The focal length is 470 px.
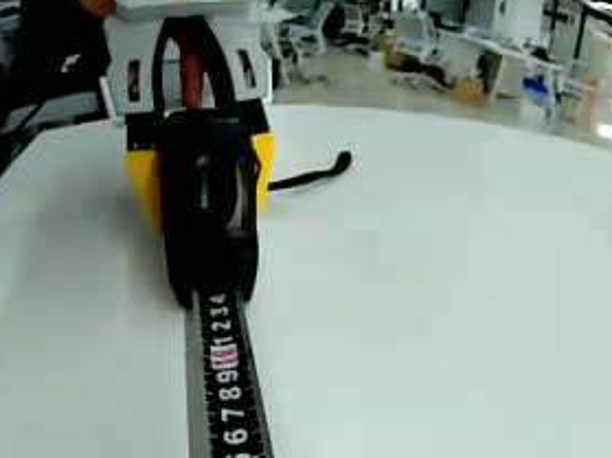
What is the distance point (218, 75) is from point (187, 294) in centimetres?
12.8

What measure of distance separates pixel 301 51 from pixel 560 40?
2.923 metres

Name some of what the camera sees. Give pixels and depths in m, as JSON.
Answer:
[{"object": "black tape measure case", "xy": [211, 211], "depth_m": 0.206}]

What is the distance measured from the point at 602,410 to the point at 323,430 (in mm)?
144

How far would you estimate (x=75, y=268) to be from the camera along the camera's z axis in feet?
0.819

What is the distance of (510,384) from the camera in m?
0.195

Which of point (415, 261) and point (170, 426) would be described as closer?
point (170, 426)

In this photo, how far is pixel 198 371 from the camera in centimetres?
17.4

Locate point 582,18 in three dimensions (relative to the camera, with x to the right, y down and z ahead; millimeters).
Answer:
(3090, -2601, 4236)

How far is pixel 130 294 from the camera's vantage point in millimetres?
230

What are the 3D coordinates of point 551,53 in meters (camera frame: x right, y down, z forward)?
(2.739, -2.146, 4.504)

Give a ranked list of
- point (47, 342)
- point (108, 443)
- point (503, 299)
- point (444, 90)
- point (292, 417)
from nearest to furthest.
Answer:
1. point (108, 443)
2. point (292, 417)
3. point (47, 342)
4. point (503, 299)
5. point (444, 90)

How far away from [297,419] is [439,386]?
6.7cm

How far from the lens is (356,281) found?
25.3 centimetres

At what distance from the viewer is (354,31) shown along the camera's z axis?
16.147 feet

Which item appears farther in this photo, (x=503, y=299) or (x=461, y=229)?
(x=461, y=229)

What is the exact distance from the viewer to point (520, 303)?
0.251 metres

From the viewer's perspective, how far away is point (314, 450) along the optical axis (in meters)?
0.156
